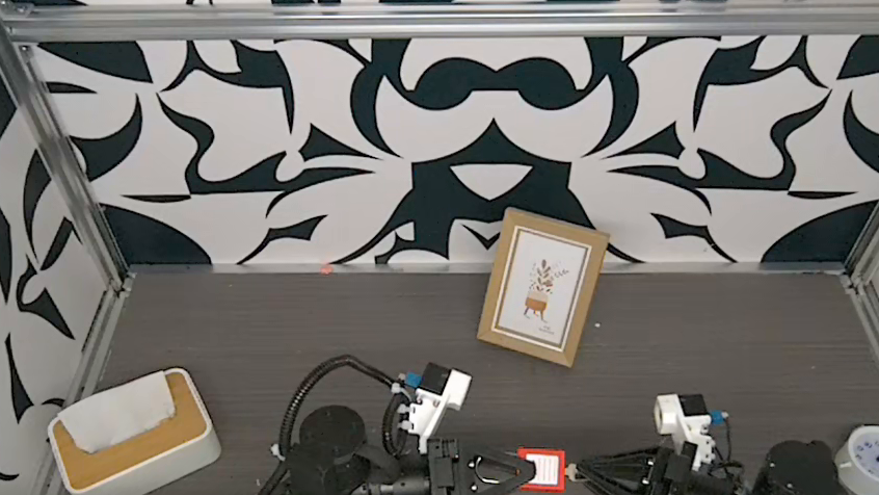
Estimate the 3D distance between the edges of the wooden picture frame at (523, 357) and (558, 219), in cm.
19.8
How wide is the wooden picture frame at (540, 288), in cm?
15.3
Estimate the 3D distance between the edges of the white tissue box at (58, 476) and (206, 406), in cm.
18.8
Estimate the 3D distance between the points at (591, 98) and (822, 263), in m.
0.514
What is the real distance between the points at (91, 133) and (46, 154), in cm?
6.7
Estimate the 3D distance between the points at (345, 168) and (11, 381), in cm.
52.9
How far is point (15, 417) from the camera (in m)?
1.019
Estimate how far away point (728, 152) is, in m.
1.138
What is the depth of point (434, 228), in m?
1.227
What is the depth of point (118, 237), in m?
1.247
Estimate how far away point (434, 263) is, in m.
1.276
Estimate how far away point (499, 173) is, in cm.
115.0
